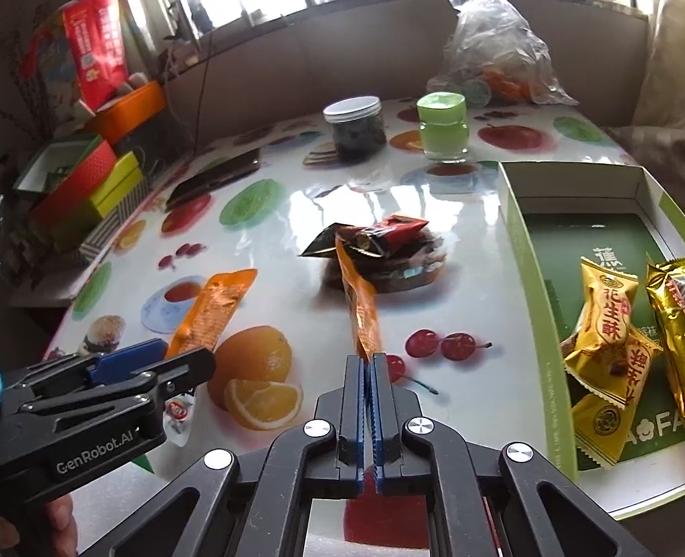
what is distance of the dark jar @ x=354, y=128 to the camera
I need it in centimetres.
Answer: Close to 34.6 centimetres.
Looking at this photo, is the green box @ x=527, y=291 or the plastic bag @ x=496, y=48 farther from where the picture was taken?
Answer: Farther: the plastic bag
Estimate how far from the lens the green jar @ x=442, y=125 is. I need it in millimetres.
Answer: It's 285 millimetres away.
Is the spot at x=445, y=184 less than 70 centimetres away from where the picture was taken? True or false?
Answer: True.
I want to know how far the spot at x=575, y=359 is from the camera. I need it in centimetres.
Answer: 10.4 centimetres, roughly.
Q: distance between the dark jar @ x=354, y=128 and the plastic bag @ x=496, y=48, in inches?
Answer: Best guess: 10.1 inches.
